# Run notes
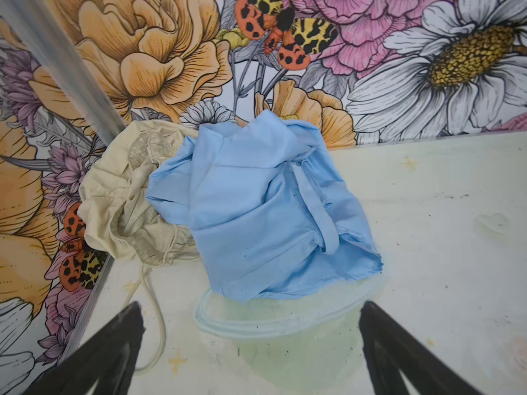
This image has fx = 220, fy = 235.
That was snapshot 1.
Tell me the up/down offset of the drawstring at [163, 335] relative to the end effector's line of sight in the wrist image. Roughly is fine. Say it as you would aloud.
twenty-one centimetres down
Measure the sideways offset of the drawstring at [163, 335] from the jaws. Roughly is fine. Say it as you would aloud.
twelve centimetres to the left
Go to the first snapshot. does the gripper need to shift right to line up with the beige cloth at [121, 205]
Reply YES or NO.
NO
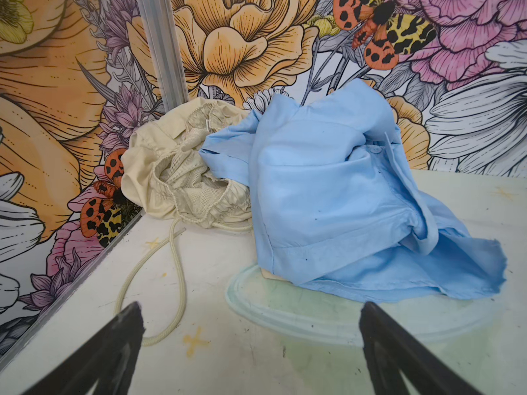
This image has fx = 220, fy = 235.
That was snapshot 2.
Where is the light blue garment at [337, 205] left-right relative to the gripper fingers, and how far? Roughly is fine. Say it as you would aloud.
eight centimetres to the right
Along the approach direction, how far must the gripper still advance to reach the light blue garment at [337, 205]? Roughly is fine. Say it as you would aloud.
twelve centimetres
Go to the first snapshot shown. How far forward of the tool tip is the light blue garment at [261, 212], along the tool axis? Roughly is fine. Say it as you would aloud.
seventeen centimetres
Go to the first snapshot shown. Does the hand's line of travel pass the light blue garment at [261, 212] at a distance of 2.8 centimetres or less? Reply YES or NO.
NO
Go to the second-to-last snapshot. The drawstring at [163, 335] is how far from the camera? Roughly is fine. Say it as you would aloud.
thirty centimetres
